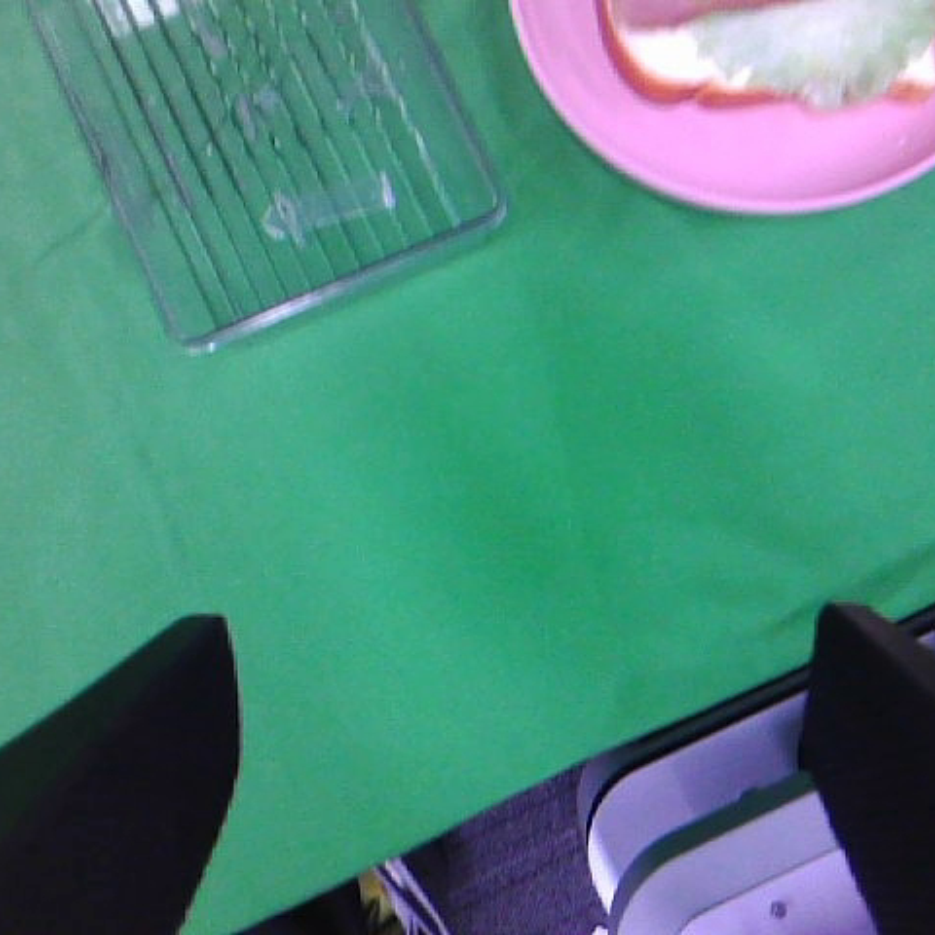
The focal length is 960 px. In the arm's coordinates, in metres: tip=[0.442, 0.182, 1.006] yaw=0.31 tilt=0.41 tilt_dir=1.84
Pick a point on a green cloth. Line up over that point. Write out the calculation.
Green cloth: at (509, 511)
Going straight down, the gripper lands at: (494, 536)
Gap right in the image ≈ 0.007 m
Gap up in the image ≈ 0.011 m
Image right, in the arm's axes = (cos(yaw), sin(yaw)) = (cos(0.31), sin(0.31)) = (0.952, 0.305)
Image up, in the arm's axes = (-sin(yaw), cos(yaw)) = (-0.305, 0.952)
Move = gap right · image right + gap up · image up = 0.007 · (0.952, 0.305) + 0.011 · (-0.305, 0.952) = (0.003, 0.013) m
Goal = tip + move = (0.442, 0.182) + (0.003, 0.013) = (0.445, 0.195) m
Distance to move = √(0.003² + 0.013²) = 0.013 m
Already lined up (within 0.02 m)? 0.013 < 0.02, so yes
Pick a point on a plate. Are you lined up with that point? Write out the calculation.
Plate: at (785, 156)
Going straight down, the gripper lands at: (494, 536)
Gap right in the image ≈ 0.118 m
Gap up in the image ≈ 0.159 m
Image right, in the arm's axes = (cos(yaw), sin(yaw)) = (cos(0.31), sin(0.31)) = (0.952, 0.305)
Image up, in the arm's axes = (-sin(yaw), cos(yaw)) = (-0.305, 0.952)
Move = gap right · image right + gap up · image up = 0.118 · (0.952, 0.305) + 0.159 · (-0.305, 0.952) = (0.064, 0.187) m
Goal = tip + move = (0.442, 0.182) + (0.064, 0.187) = (0.506, 0.369) m
Distance to move = √(0.064² + 0.187²) = 0.198 m
Lined up (within 0.02 m)? 0.198 ≥ 0.02, so no
